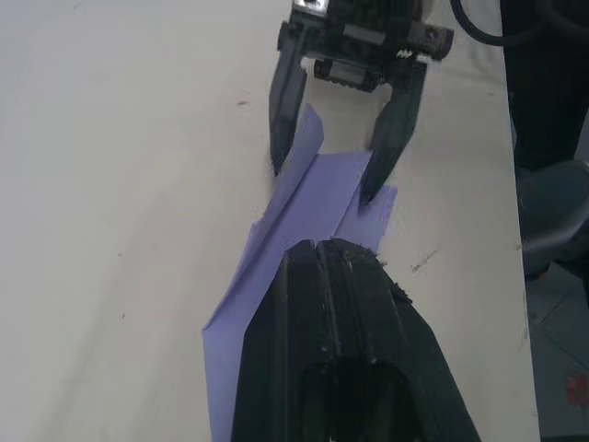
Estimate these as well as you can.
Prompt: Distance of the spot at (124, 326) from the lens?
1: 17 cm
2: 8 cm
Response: 1

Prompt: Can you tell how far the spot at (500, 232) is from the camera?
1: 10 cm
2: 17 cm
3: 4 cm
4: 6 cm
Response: 2

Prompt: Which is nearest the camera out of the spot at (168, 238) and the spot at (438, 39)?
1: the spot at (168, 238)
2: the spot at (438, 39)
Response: 2

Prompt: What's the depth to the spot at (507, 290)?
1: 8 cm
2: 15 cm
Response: 2

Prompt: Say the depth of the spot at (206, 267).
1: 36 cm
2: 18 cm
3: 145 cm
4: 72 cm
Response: 2

